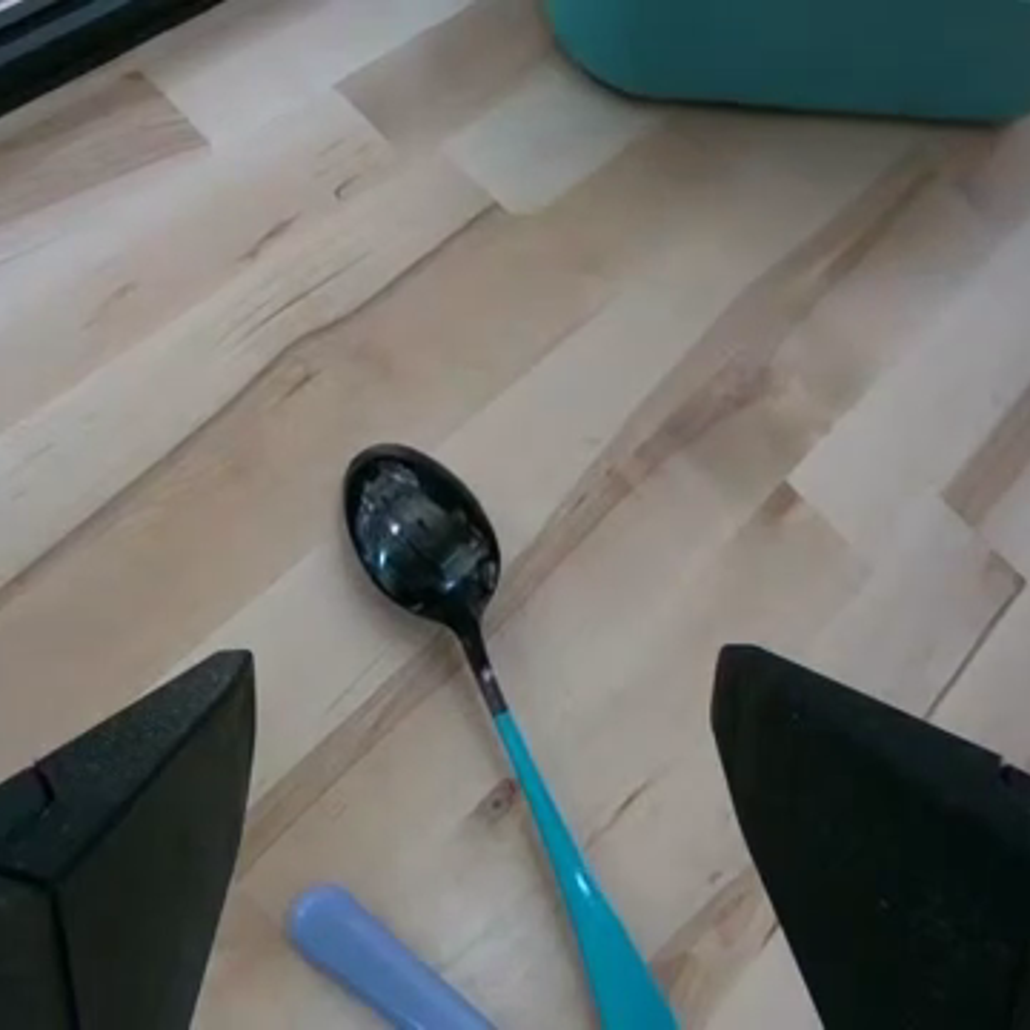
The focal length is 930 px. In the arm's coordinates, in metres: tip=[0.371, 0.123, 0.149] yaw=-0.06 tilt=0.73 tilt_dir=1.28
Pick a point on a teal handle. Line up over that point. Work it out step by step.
Teal handle: at (562, 848)
Where the gripper would land: (329, 795)
Offset right in the picture ~ 0.066 m
Offset up in the picture ~ -0.015 m
Picture right, in the arm's axes = (cos(yaw), sin(yaw)) = (cos(-0.06), sin(-0.06)) = (0.998, -0.060)
Picture up, in the arm's axes = (-sin(yaw), cos(yaw)) = (0.060, 0.998)
Move = offset right * picture right + offset up * picture up = 0.066 * (0.998, -0.060) + (-0.015) * (0.060, 0.998) = (0.065, -0.019) m
Target = tip + move = (0.371, 0.123) + (0.065, -0.019) = (0.436, 0.104) m
Length of the move = sqrt(0.065**2 + (-0.019)**2) = 0.068 m
Lined up before the move (within 0.02 m)? 0.068 >= 0.02, so no
